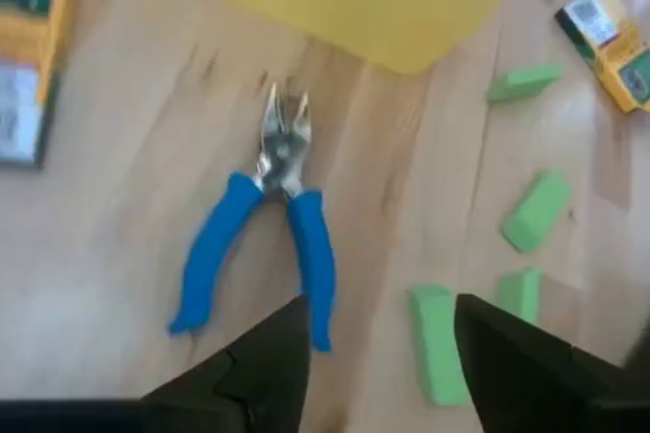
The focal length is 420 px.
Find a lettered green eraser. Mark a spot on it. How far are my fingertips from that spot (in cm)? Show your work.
Where the fingertips would meet: pixel (389, 310), depth ≈ 11.0 cm
Lettered green eraser: pixel (526, 226), depth ≈ 25.1 cm
Forward = object depth - fingertip depth = 25.1 - 11.0 = 14.1 cm
Right of the fingertips ≈ 9.6 cm
Down from the fingertips ≈ -2.5 cm
Distance = √(forward² + right² + down²) = √(14.1² + 9.6² + (-2.5)²) = 17.2 cm
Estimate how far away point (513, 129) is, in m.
0.282
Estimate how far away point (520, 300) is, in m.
0.224
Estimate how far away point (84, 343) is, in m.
0.164
